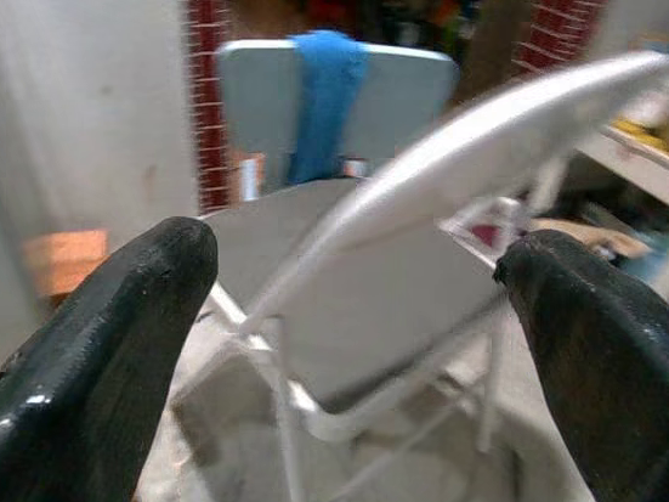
Along the camera's viewing axis, the spot at pixel (x=590, y=297) is 3.0 inches out.
Of the spot at pixel (x=565, y=314) and the spot at pixel (x=531, y=114), nearest the camera position is the spot at pixel (x=565, y=314).
distance from the spot at pixel (x=576, y=7) to the spot at pixel (x=590, y=297) is roughly 53.3 inches
